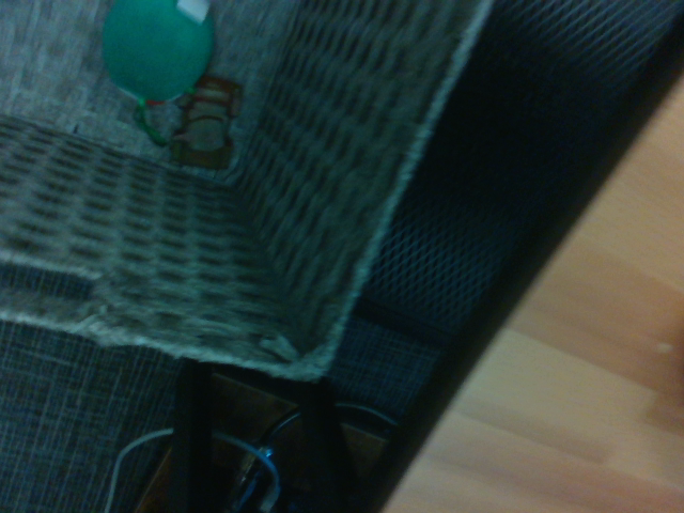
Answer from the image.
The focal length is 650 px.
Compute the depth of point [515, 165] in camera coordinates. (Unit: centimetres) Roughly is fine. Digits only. 63
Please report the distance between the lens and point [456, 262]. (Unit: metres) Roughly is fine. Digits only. 0.65
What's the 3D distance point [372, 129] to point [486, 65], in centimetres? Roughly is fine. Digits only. 27
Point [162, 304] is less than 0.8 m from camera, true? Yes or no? yes
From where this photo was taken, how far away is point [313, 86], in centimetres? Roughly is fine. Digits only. 48
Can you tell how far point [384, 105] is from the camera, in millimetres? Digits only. 365
